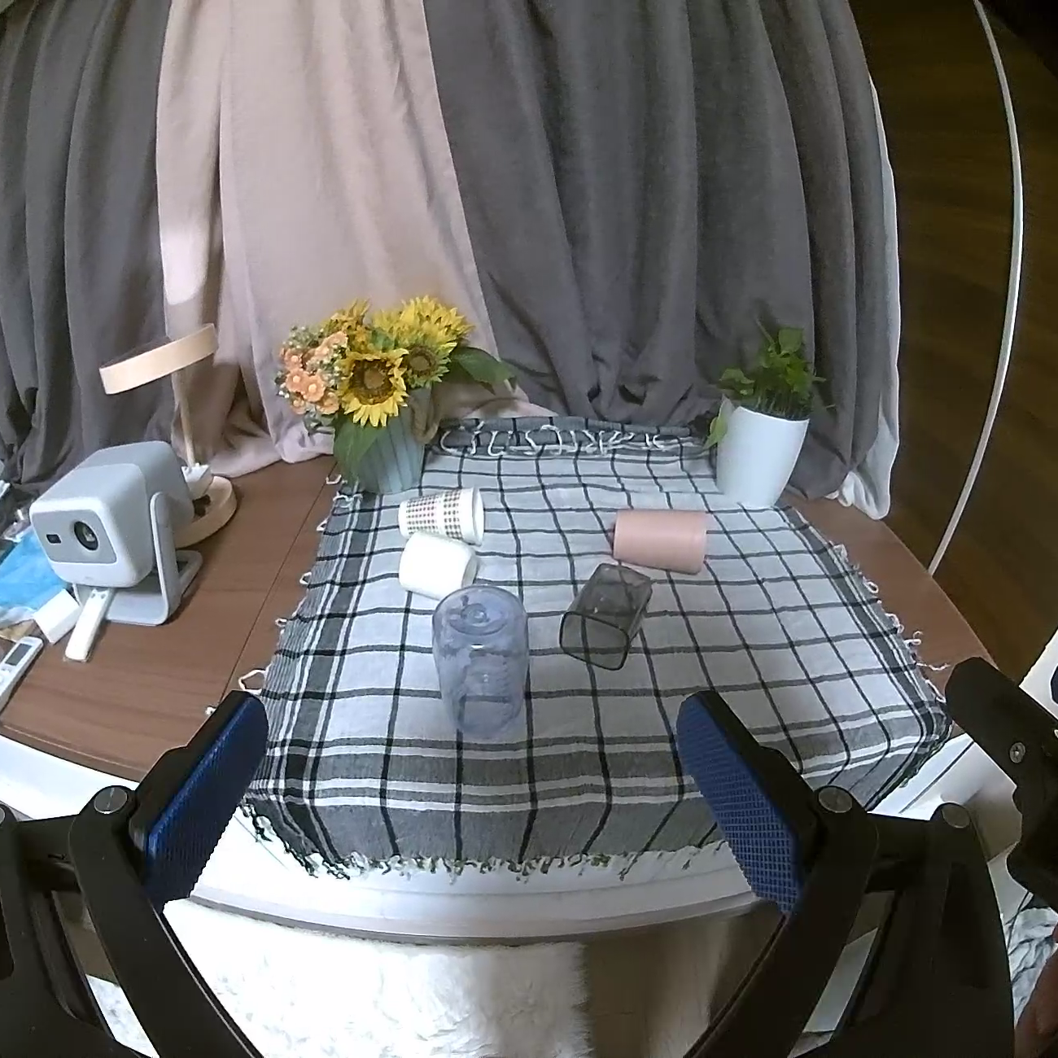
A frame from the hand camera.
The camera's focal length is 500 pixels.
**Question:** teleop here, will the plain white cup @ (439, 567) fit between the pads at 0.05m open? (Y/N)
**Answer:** N

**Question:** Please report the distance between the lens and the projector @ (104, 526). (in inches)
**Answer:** About 16.1in

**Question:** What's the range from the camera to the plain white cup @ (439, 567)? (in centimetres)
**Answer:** About 50.2cm

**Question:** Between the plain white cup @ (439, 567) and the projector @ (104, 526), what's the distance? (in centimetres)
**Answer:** About 35.5cm

